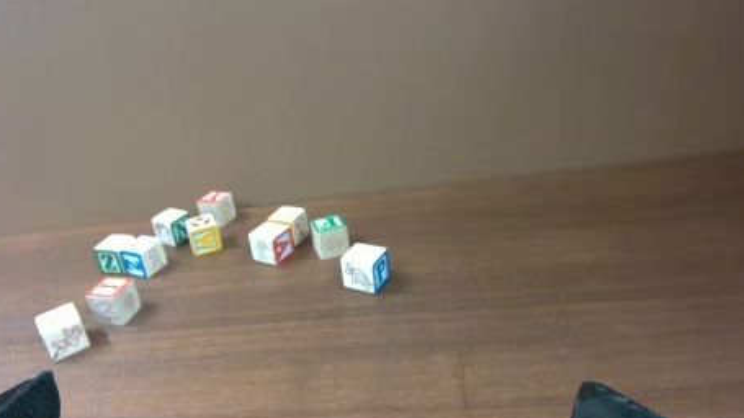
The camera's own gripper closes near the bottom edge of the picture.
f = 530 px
### Give the lateral move that would center the gripper on the plain engraved cube at pixel (61, 327). Use meters. Positive means right.
-0.202

### how far r the fingers from the pale cube at pixel (115, 304)
Use meters.
0.395

### After going 0.1 meters forward, am I still short of the plain engraved cube at pixel (61, 327)?
Yes.

